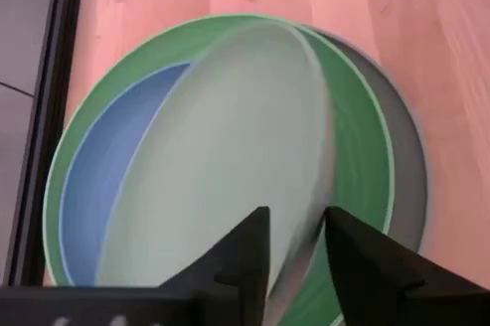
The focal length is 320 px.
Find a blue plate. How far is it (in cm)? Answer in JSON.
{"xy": [106, 149], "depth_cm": 24.4}
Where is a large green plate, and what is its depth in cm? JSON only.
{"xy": [363, 177], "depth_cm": 18.9}
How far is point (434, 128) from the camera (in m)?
0.217
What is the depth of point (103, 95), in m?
0.247
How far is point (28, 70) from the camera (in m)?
1.583
